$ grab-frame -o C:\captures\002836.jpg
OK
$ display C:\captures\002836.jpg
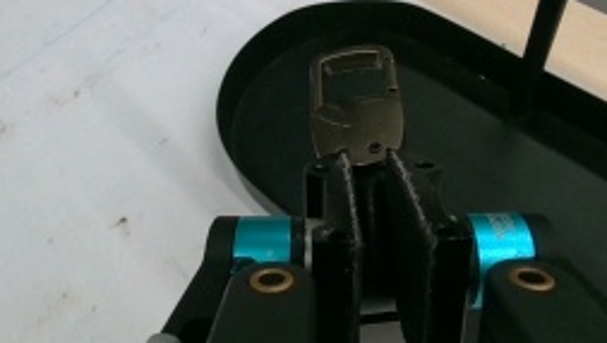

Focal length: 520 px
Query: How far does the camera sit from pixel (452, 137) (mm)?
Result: 303 mm
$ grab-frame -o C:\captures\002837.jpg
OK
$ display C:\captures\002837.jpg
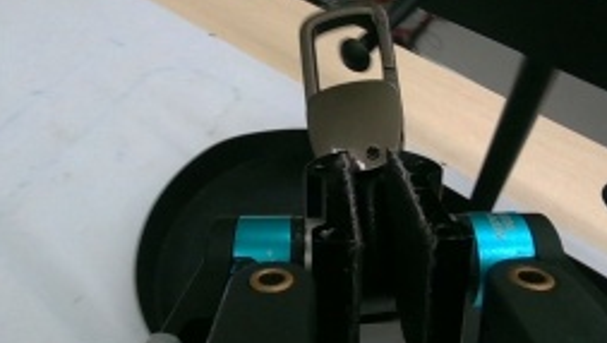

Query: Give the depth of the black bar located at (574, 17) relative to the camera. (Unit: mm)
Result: 123 mm
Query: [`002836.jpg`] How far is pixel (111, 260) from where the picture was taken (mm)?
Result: 292 mm
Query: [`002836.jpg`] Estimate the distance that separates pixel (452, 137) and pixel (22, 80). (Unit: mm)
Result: 304 mm
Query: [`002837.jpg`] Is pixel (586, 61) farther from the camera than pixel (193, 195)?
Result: No
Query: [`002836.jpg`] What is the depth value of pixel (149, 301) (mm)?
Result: 276 mm
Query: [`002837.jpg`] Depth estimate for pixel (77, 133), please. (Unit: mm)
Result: 356 mm
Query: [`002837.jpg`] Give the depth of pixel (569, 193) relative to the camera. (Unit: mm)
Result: 322 mm
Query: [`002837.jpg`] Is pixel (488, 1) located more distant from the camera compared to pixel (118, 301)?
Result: No
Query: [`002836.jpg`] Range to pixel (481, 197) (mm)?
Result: 281 mm
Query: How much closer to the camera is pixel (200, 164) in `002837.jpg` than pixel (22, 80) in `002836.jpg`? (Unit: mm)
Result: 78 mm
